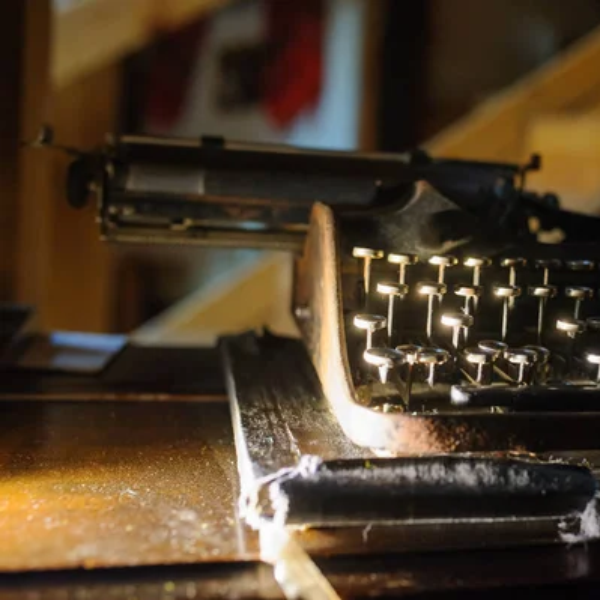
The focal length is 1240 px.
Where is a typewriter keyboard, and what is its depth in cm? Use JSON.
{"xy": [564, 337], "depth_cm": 65.5}
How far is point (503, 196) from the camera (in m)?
0.734
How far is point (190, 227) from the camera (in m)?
0.718
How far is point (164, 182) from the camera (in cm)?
68.1
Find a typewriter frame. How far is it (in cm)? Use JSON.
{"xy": [528, 426], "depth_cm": 55.3}
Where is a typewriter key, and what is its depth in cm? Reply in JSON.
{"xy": [430, 301], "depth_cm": 60.4}
